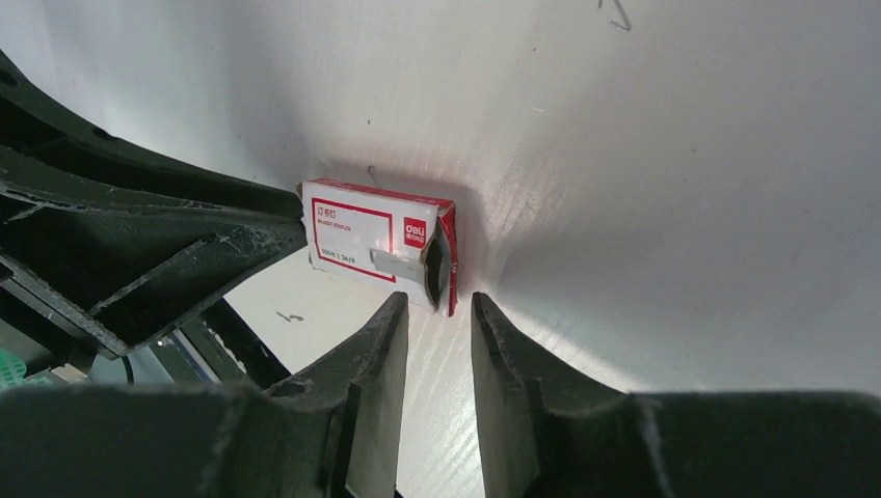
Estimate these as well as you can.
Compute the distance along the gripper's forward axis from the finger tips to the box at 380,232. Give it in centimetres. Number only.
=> 2.4
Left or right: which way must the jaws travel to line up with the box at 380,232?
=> left
